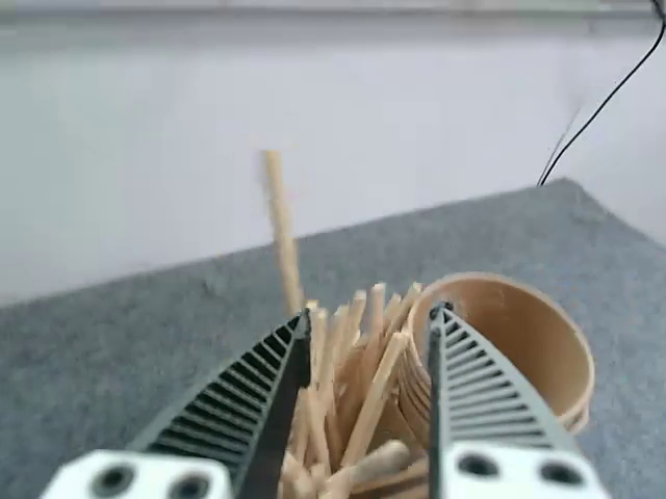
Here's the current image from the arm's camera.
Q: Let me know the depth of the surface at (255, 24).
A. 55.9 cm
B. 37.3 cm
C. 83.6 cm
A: B
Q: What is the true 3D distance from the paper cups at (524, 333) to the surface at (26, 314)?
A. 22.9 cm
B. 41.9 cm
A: B
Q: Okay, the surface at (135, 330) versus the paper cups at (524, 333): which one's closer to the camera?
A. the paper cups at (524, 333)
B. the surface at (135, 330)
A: A
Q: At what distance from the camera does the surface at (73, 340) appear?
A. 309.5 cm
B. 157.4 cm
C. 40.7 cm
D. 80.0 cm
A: C
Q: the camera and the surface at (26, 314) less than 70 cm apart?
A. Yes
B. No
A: A
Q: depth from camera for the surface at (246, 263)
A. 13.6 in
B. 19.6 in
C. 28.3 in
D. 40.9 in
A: B
